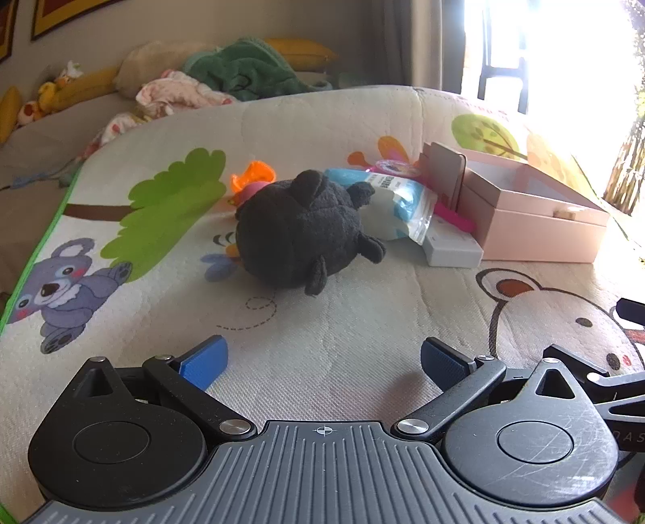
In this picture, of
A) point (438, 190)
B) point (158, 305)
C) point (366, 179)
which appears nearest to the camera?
point (158, 305)

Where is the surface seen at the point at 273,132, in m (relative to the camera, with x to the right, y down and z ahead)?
(-0.076, -0.204, 0.426)

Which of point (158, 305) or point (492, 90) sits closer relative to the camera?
point (158, 305)

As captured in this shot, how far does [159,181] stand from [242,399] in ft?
1.191

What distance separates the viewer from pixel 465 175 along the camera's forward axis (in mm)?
273

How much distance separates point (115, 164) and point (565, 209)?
61.4cm

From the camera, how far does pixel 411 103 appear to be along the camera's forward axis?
471 mm

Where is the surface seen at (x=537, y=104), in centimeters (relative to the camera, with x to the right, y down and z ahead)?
(193.3, -146.1, 192.4)

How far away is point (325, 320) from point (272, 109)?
39.1cm

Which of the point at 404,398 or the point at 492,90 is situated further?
the point at 492,90

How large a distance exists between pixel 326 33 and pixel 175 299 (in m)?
1.294

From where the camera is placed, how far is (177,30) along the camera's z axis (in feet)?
2.874

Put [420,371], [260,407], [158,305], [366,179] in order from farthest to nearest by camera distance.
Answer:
[366,179], [158,305], [420,371], [260,407]

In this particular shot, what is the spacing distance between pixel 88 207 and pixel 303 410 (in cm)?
39.0

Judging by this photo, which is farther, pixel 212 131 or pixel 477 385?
pixel 212 131

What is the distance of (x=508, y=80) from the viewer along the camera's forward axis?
210.7cm

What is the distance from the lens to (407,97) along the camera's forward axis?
0.481 meters

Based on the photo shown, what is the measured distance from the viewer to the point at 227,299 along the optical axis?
0.639ft

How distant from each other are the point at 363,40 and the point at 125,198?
1127 millimetres

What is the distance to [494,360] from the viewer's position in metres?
0.089

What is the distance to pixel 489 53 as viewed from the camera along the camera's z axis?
2.249 m

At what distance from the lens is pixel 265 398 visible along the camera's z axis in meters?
0.133

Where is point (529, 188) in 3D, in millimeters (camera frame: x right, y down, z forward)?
(333, -125, 394)
